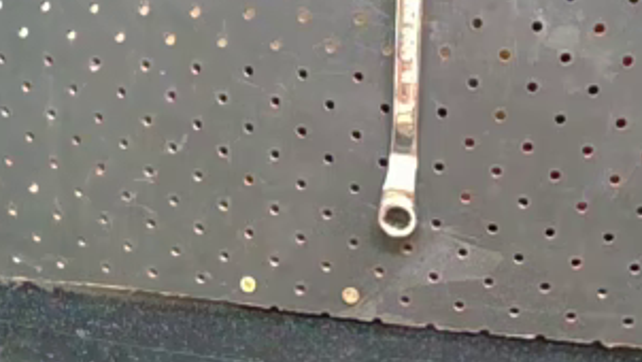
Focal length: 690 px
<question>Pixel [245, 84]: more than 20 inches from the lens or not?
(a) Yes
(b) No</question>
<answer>(b)</answer>
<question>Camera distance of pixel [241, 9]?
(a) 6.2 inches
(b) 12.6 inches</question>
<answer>(b)</answer>
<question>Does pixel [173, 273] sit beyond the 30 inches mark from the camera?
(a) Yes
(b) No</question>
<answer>(b)</answer>
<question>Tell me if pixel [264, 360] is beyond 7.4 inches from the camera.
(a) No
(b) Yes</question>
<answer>(b)</answer>
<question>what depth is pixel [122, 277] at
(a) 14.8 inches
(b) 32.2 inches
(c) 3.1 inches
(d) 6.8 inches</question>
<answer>(a)</answer>
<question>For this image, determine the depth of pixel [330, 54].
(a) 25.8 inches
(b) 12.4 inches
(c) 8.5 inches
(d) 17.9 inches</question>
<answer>(b)</answer>
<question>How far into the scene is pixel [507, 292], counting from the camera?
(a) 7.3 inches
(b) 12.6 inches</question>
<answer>(b)</answer>
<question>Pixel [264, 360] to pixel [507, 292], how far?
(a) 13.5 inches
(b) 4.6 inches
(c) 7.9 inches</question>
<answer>(b)</answer>
